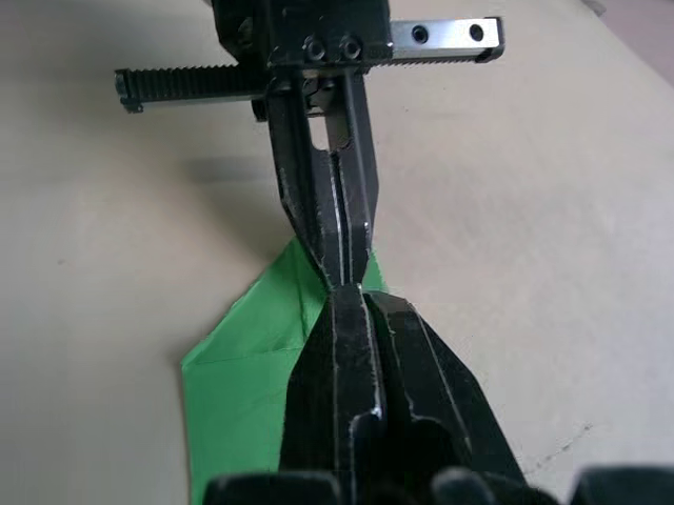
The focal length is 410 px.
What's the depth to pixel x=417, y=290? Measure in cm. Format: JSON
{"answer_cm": 15.5}
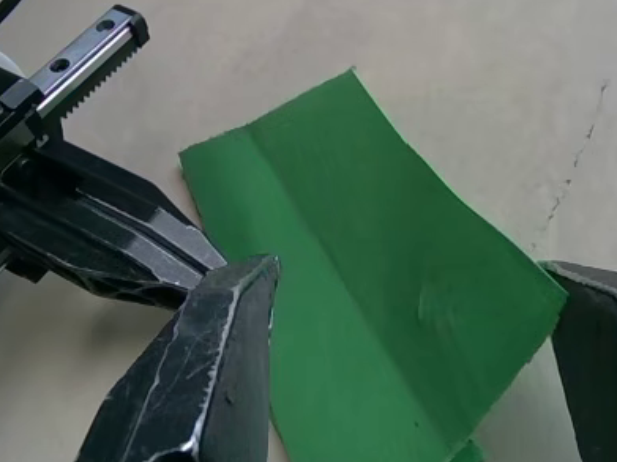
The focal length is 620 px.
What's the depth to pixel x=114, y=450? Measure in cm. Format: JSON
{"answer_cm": 6.3}
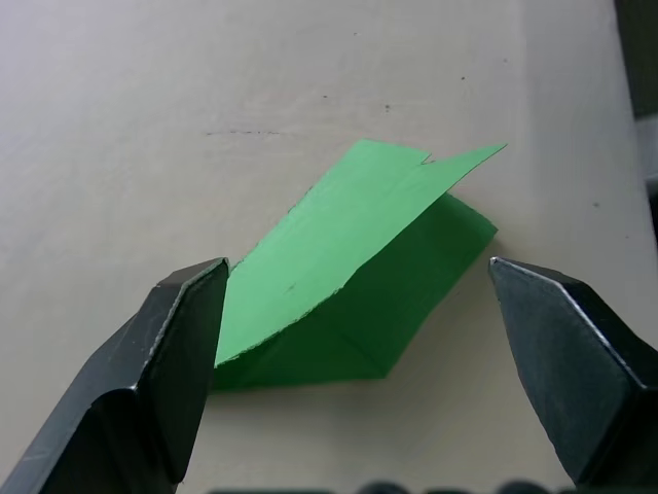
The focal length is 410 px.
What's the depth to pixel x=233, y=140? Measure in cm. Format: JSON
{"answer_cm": 18.5}
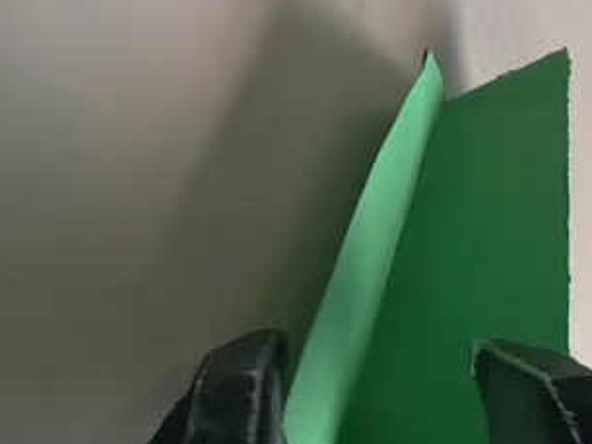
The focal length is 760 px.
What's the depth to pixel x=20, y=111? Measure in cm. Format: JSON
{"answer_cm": 8.7}
